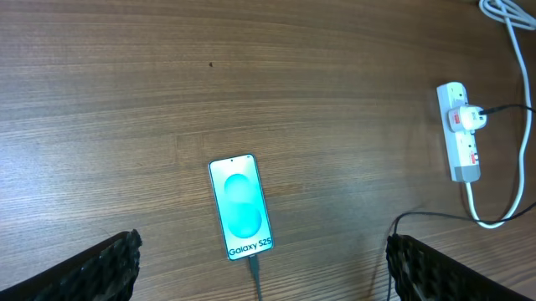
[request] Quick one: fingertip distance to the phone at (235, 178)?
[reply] 30.8cm
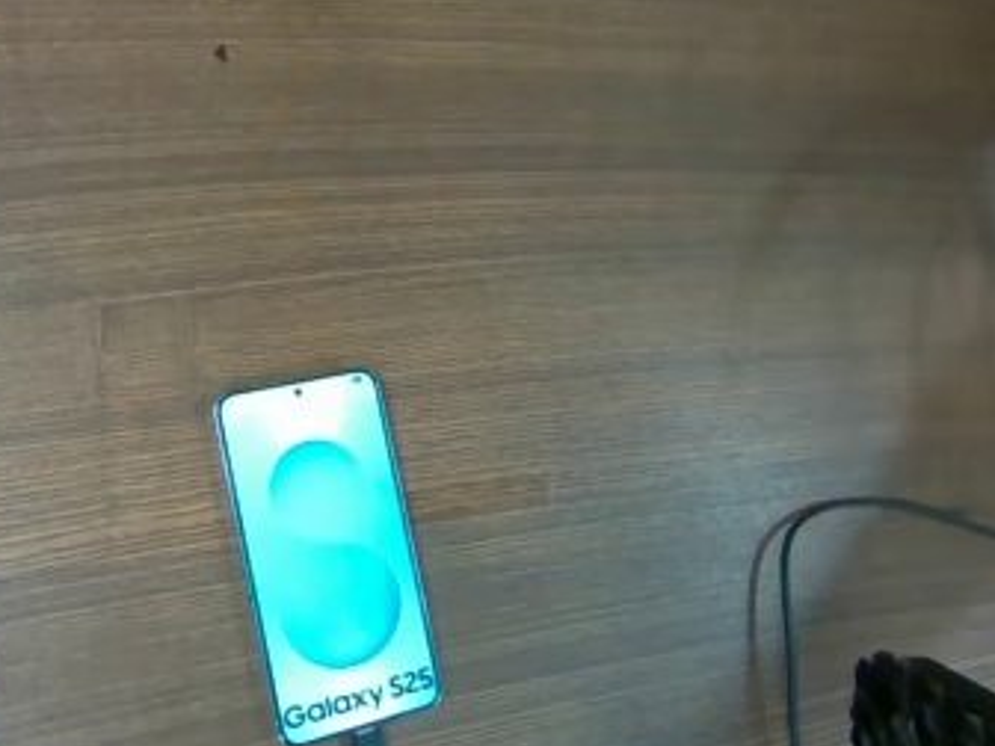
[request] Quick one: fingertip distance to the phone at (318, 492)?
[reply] 30.9cm
